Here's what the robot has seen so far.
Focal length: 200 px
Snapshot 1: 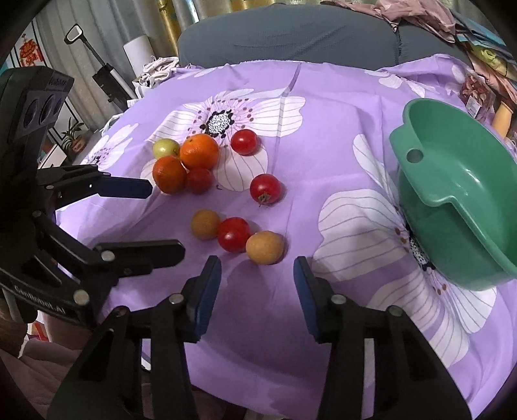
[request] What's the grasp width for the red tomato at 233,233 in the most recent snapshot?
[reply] 2.6 cm
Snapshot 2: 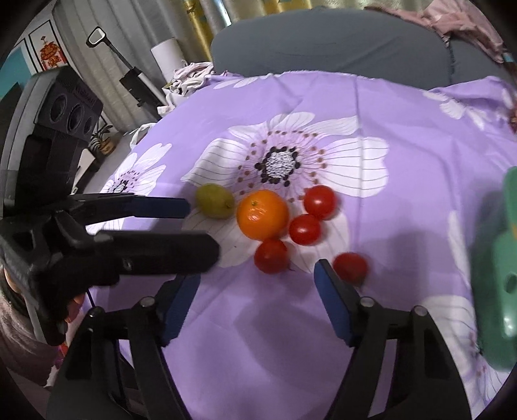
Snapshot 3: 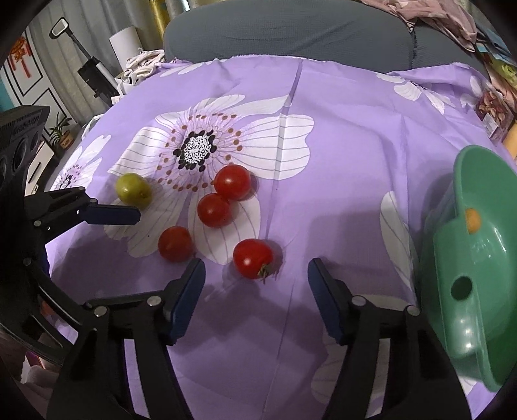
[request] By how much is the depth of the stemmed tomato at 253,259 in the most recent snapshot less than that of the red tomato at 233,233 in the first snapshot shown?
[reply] 2.3 cm
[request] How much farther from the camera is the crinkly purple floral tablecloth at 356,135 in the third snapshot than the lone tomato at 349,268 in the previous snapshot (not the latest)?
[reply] 3.6 cm
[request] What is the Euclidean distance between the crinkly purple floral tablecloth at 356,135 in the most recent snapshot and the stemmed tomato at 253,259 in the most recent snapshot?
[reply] 14.5 cm
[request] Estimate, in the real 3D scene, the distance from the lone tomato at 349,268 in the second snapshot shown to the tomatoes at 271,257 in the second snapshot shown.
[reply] 6.0 cm
